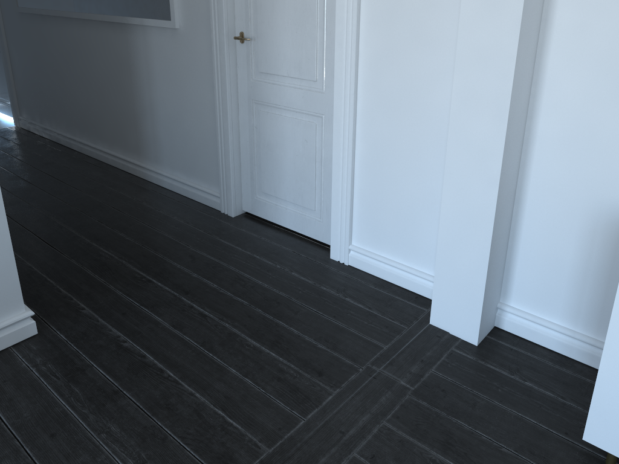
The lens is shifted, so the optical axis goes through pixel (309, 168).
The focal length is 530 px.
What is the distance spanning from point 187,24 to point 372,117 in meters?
1.44

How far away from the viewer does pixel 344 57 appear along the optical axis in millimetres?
2522

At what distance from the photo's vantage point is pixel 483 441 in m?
1.77

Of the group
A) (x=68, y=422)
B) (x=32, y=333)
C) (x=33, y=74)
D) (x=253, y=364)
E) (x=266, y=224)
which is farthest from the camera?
(x=33, y=74)

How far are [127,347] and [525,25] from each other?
6.47ft

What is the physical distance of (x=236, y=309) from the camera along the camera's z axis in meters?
2.46

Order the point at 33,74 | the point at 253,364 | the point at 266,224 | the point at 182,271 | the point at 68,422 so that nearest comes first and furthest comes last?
the point at 68,422, the point at 253,364, the point at 182,271, the point at 266,224, the point at 33,74

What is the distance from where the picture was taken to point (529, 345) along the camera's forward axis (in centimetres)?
224

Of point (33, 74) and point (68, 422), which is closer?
point (68, 422)

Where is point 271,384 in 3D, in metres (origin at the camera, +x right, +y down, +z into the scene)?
(-0.15, 0.82, 2.01)

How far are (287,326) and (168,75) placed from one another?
1962 millimetres

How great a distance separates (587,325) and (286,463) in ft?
4.22

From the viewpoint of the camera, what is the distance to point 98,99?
4.25 meters

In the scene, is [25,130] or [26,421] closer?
[26,421]

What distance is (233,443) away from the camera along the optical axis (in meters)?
1.76

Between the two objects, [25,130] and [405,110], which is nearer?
[405,110]

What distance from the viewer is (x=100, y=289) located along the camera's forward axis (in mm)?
2618

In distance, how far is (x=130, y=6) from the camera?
11.8ft

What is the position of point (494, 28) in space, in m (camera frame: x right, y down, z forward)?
(0.64, -0.49, 1.85)

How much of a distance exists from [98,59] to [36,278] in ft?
6.50

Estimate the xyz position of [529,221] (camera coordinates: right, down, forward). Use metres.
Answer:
(0.89, 0.21, 2.15)

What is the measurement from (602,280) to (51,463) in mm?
2022

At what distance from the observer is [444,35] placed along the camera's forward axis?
219cm
